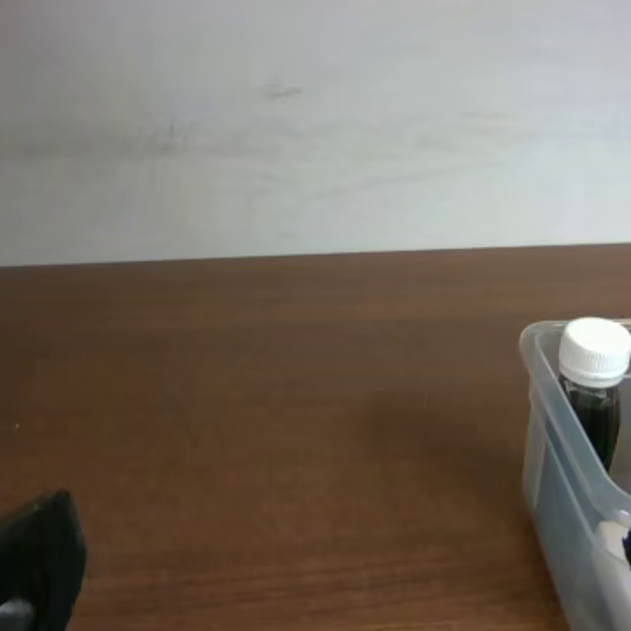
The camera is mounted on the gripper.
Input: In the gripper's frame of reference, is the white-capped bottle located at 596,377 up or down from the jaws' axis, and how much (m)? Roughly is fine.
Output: Down by 0.06 meters.
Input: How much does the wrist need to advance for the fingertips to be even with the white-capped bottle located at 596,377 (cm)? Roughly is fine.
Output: 14 centimeters.
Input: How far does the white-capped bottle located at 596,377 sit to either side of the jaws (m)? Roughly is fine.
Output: Right by 0.11 meters.
